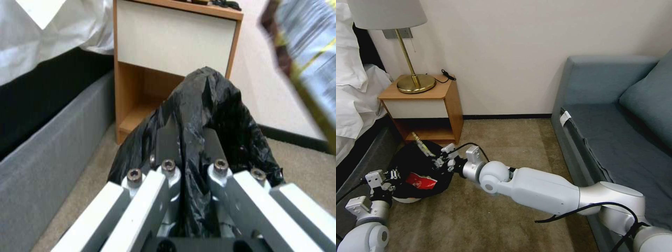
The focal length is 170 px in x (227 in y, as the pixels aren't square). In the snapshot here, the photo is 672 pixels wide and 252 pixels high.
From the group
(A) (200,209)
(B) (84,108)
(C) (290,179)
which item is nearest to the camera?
(A) (200,209)

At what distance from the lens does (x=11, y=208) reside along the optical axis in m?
0.353

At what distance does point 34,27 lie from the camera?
32.7cm

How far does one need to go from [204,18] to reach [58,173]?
53.7cm

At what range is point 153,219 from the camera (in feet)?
0.234

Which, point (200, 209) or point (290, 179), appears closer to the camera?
point (200, 209)

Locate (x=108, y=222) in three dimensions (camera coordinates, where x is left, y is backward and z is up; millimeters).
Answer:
(24, -68, -30)

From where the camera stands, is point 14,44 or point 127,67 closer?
point 14,44

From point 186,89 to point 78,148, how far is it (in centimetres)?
53.6

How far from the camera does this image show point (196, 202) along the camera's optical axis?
0.283 ft

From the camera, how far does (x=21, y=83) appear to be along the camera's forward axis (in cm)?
36.6

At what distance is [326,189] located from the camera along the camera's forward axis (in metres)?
0.702

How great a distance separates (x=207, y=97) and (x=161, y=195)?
0.083 m

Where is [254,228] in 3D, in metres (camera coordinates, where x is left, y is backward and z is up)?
(-0.034, -0.066, -0.030)

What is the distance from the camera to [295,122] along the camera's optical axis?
0.875 metres

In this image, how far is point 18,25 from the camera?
0.969 ft

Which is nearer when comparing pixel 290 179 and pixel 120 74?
pixel 120 74

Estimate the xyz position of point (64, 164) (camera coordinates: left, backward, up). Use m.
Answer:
(0.309, -0.501, -0.088)

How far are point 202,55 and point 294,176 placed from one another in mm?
591

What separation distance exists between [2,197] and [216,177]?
1.427 ft

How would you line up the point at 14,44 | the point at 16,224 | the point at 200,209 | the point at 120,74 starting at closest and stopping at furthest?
1. the point at 200,209
2. the point at 14,44
3. the point at 16,224
4. the point at 120,74

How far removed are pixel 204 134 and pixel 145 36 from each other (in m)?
0.501

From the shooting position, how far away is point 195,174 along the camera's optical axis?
0.302 ft
